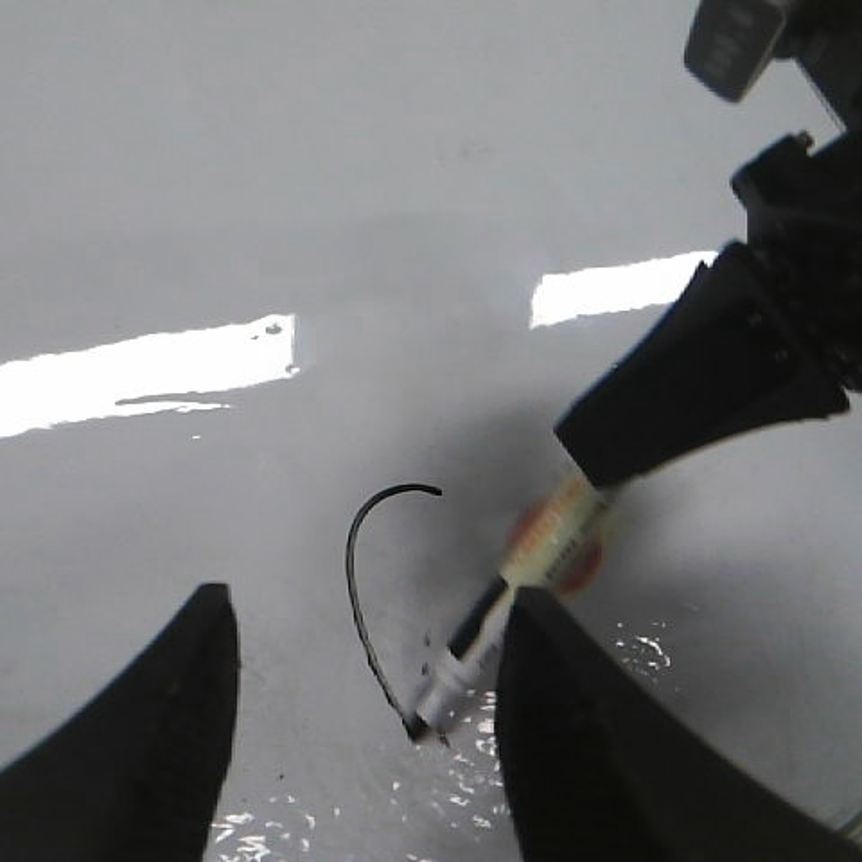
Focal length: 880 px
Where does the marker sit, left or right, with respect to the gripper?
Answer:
right
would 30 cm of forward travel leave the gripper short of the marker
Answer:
no
